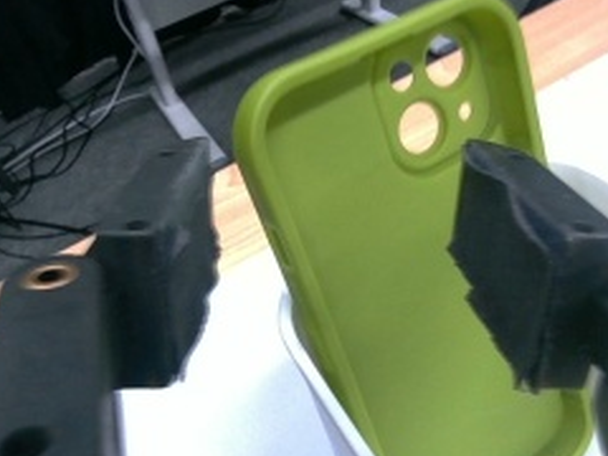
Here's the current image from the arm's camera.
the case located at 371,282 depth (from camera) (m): 0.14
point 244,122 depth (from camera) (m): 0.11
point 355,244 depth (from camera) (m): 0.14
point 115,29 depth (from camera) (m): 1.77
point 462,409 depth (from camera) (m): 0.16
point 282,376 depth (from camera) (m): 0.23
